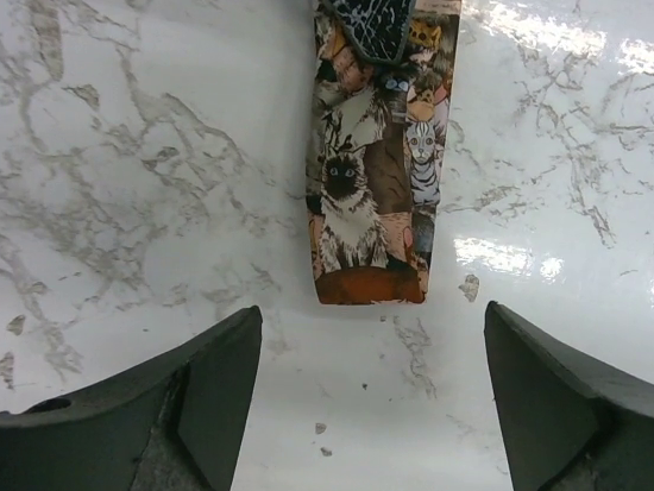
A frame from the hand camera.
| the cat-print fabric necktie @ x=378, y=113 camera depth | 14 cm |
